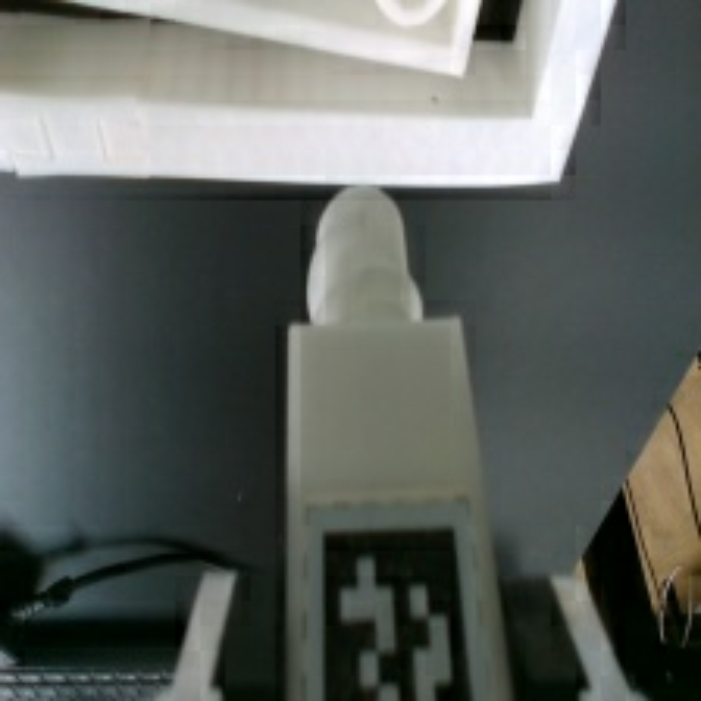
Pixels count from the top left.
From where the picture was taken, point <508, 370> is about 32.7 centimeters away.
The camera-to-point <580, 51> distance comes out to 18.7 centimeters.
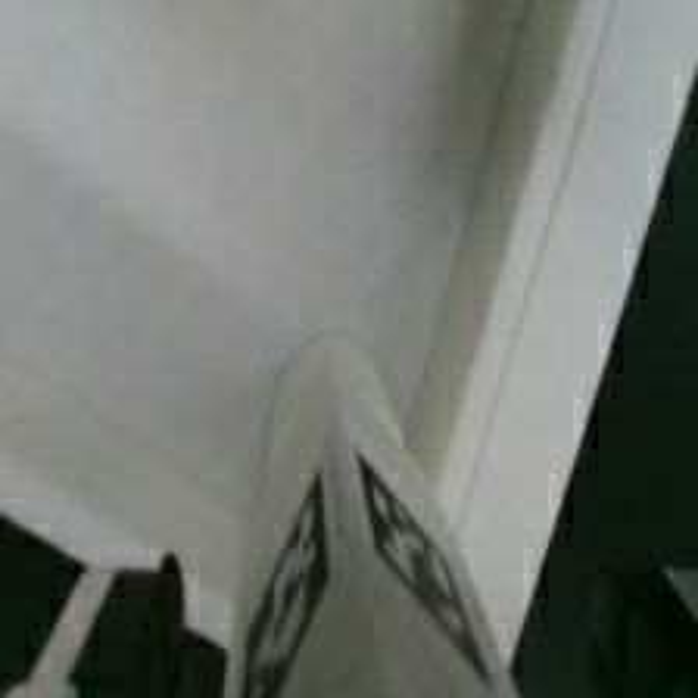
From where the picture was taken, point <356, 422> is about 8.8 centimeters away.
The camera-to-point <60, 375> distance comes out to 12.5 centimeters.
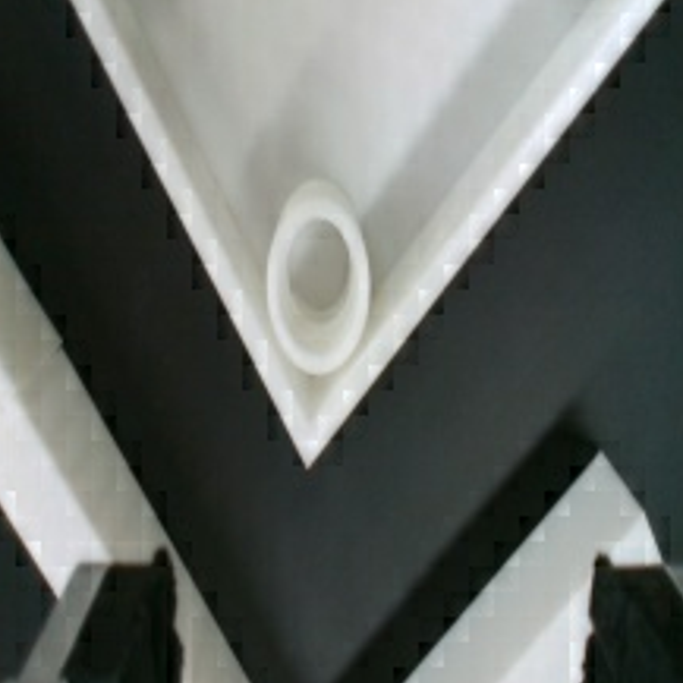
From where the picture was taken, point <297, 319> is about 17.1 centimeters away.
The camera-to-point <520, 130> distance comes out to 15.6 centimeters.
